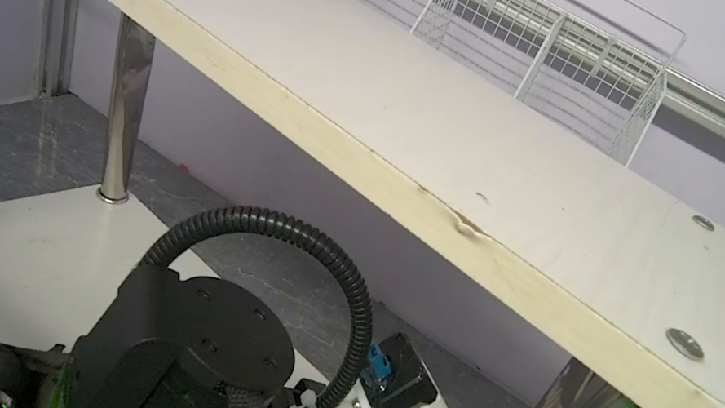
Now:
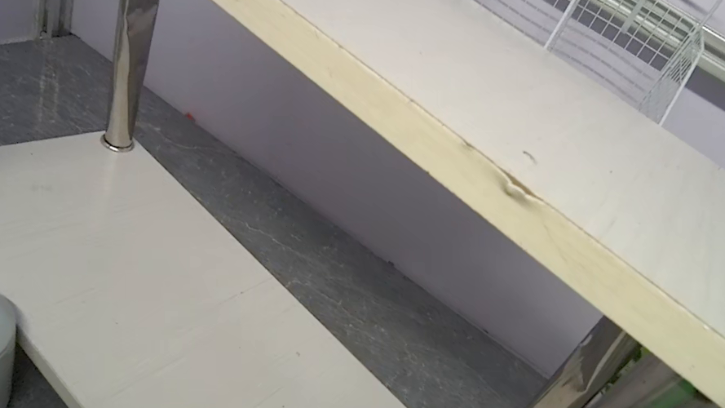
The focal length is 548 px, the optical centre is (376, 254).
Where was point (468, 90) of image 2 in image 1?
[428, 139]
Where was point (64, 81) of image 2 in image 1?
[62, 137]
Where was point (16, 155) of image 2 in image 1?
[14, 210]
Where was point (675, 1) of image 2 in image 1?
[639, 46]
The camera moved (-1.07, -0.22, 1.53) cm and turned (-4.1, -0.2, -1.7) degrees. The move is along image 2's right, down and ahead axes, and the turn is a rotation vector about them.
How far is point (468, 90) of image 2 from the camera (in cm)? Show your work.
Same point in image 1: (428, 139)
Lens distortion: small, but non-square pixels can throw off triangulation
Estimated depth ≈ 20.4 cm
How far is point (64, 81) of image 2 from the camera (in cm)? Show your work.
Same point in image 1: (62, 137)
Lens distortion: small, but non-square pixels can throw off triangulation
Estimated depth ≈ 72.0 cm
